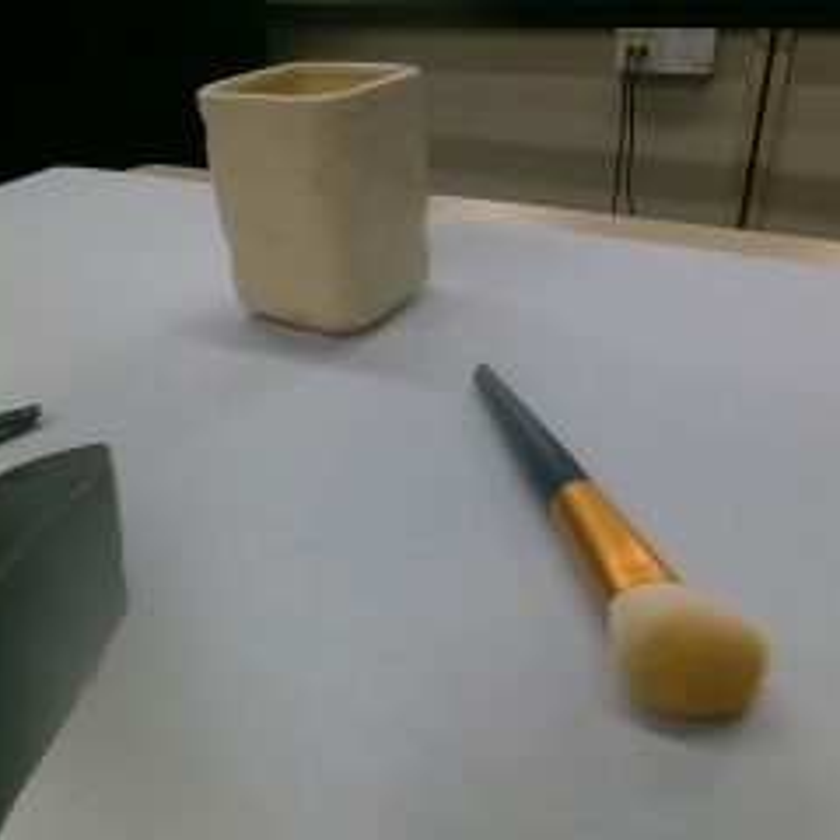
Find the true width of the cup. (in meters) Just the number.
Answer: 0.095
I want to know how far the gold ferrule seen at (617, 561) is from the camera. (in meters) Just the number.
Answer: 0.205
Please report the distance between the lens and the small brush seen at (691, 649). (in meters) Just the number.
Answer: 0.174
